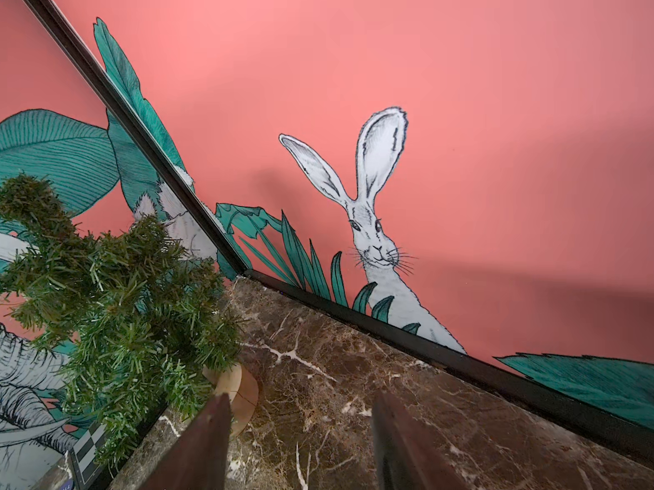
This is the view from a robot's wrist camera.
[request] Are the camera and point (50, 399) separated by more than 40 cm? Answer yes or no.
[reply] Yes
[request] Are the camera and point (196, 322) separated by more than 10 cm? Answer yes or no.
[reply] Yes
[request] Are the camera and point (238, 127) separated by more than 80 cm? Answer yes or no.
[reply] No
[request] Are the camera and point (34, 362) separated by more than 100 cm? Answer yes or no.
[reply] No
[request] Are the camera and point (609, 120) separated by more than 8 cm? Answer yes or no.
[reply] Yes
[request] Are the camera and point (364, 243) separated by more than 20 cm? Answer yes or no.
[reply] Yes
